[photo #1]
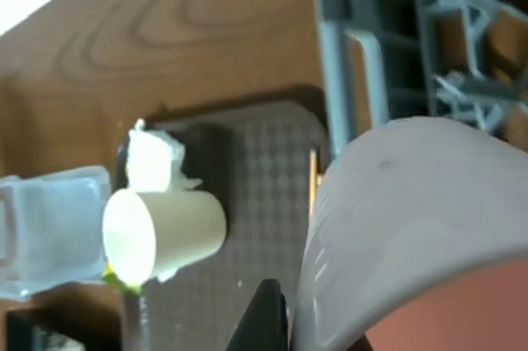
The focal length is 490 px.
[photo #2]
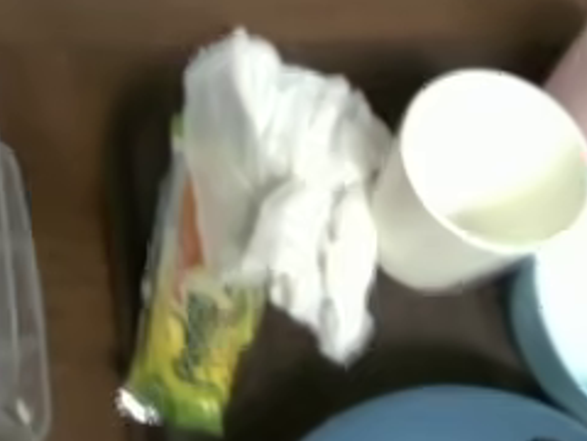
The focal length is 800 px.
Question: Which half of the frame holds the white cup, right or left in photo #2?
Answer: right

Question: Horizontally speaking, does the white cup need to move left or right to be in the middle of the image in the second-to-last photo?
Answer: right

